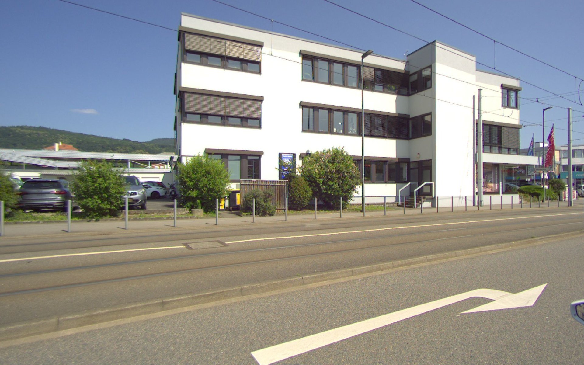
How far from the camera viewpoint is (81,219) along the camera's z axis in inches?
436

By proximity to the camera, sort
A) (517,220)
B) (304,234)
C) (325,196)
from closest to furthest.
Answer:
(304,234)
(517,220)
(325,196)

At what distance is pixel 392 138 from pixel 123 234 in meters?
20.7

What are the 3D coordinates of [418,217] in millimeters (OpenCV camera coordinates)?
(5578, 1411, 13375)

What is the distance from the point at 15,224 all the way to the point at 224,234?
707cm

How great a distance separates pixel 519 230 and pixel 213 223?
1022 centimetres

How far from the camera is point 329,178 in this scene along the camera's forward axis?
56.5 ft

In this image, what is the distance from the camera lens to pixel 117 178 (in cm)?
1183

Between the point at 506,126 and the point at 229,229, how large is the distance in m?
29.4

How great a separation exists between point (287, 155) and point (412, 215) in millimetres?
9231

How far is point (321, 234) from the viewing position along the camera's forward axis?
8205mm

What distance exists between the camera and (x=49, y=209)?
13.9 meters

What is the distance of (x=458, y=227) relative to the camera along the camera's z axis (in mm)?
10151

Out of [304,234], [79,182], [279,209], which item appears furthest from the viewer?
[279,209]

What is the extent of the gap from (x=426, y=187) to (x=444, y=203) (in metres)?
1.71

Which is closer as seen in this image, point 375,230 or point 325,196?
point 375,230

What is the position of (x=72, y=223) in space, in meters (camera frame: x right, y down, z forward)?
(-7.47, 1.25, 10.10)

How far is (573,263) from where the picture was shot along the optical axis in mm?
5933

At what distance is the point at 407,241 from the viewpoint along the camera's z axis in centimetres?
735

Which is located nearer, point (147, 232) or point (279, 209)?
point (147, 232)

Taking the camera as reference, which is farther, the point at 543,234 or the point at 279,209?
the point at 279,209

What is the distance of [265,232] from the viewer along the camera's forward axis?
858cm

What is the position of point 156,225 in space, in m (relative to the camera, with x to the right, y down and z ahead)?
(-4.58, 1.29, 9.97)
